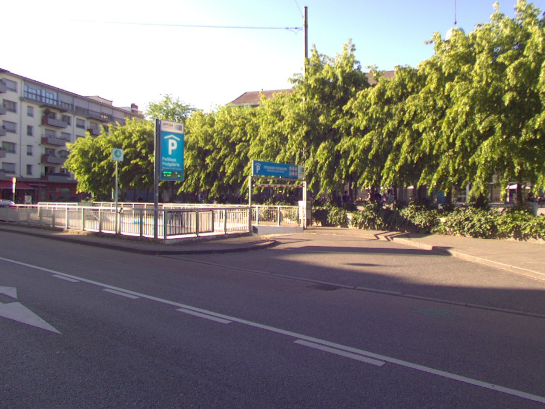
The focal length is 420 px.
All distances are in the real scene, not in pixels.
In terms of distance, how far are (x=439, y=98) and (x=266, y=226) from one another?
31.8ft

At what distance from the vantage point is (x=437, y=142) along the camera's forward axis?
608 inches

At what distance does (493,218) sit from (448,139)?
2.95 meters

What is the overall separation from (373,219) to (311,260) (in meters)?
7.87

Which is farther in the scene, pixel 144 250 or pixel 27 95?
pixel 27 95

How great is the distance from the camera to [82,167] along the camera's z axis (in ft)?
115

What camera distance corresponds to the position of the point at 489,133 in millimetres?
14099

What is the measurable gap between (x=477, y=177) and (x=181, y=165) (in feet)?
32.9

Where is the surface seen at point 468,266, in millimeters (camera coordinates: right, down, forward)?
(4429, 1360, 9743)

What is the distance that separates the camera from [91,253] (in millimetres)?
12238

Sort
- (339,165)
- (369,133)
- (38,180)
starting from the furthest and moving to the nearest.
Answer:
(38,180), (339,165), (369,133)

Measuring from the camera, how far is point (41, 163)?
208 ft

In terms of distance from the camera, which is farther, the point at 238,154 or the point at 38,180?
the point at 38,180

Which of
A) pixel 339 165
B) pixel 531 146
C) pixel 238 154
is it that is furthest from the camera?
pixel 238 154

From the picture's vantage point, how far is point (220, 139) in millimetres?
27079

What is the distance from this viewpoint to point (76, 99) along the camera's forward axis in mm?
69870

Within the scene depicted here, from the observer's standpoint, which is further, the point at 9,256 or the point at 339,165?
the point at 339,165

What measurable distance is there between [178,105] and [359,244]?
1751 inches

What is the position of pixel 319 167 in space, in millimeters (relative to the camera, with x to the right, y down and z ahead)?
(2093, -1615, 18910)

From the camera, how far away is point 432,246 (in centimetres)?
1255

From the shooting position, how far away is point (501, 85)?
1298 centimetres

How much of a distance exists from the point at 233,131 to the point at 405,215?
44.4 feet

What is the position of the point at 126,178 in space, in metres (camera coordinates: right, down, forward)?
(-11.54, -2.01, 33.27)
